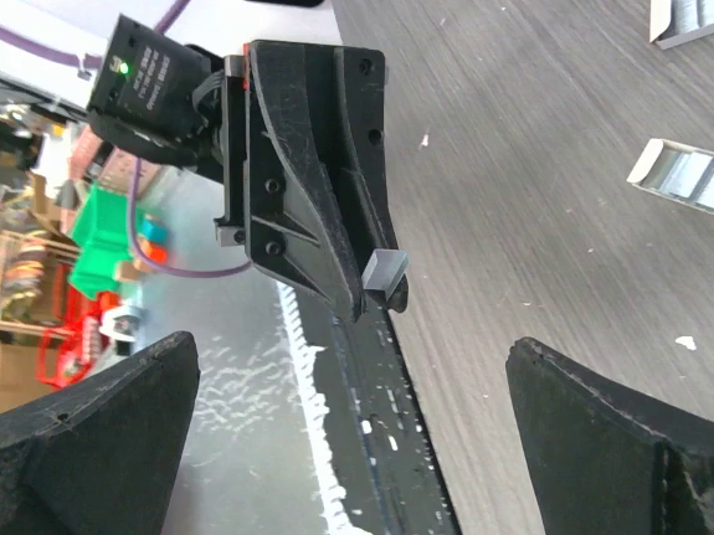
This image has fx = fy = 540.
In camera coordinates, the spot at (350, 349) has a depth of 50.0 centimeters.
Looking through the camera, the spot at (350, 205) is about 23.6 centimeters away.
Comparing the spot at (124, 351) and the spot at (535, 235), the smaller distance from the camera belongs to the spot at (535, 235).
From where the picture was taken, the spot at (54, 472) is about 7.9 centimeters away.
